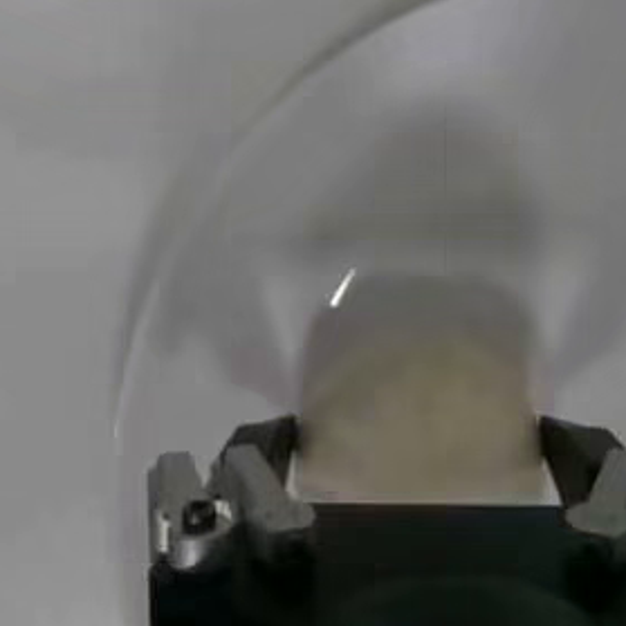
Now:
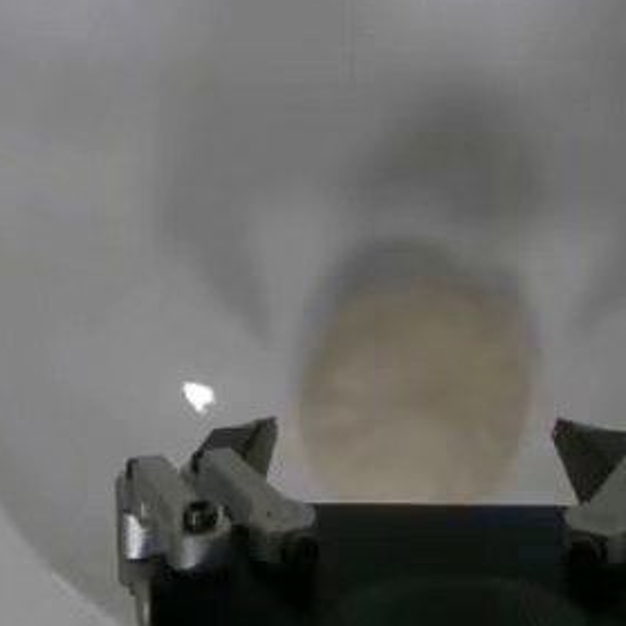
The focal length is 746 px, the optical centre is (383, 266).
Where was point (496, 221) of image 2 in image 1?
out of view
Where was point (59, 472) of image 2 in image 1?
out of view
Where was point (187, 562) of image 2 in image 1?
on the gripper
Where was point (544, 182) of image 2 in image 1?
out of view
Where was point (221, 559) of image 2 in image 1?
on the gripper
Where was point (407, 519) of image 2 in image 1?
on the gripper
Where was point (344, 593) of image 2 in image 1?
on the gripper
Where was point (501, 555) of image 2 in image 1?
on the gripper
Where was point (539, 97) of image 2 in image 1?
out of view
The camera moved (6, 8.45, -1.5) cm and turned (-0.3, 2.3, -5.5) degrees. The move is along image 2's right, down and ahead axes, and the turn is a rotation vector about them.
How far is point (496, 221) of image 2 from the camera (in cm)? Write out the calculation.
Match in image 1: out of view, so can't triangulate
Depth by eye ≈ 27.6 cm
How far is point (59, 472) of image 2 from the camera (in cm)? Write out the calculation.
Match in image 1: out of view, so can't triangulate
Depth by eye ≈ 26.0 cm
